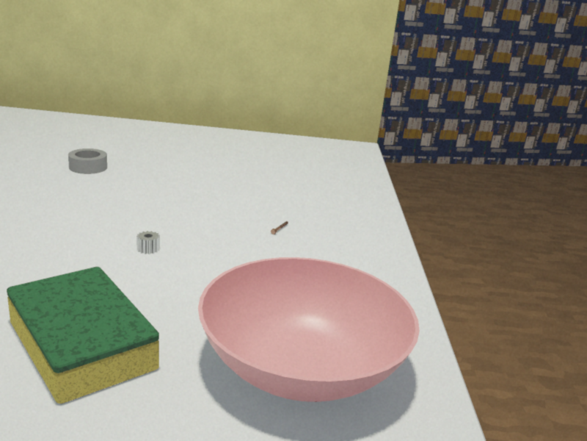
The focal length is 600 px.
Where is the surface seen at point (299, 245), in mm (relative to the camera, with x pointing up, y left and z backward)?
(-27, -6, -648)

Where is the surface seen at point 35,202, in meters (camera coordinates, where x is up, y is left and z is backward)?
(0.021, 0.295, -0.685)

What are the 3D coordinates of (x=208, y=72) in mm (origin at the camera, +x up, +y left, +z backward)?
(267, 154, -1081)

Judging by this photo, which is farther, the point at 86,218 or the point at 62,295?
the point at 86,218

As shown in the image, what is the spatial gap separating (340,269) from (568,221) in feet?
8.259

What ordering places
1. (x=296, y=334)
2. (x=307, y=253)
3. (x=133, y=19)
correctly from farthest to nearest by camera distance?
(x=133, y=19) → (x=307, y=253) → (x=296, y=334)

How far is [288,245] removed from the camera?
0.646 meters

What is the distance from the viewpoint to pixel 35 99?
1108mm

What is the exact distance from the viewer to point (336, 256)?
633 millimetres

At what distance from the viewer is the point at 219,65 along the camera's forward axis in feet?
3.528

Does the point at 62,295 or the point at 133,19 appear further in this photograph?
the point at 133,19

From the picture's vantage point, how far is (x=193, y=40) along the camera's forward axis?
105.8 centimetres

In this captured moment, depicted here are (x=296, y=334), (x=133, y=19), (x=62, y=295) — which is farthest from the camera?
(x=133, y=19)

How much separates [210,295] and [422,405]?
17.6 centimetres

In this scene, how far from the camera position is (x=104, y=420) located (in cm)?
38.9

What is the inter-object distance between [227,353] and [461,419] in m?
0.174

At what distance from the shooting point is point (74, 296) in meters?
0.460

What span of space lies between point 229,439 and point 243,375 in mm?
41

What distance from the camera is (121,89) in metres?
1.097

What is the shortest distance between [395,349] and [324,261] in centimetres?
10.5

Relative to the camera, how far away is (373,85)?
3.555 feet

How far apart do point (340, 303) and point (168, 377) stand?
0.154m
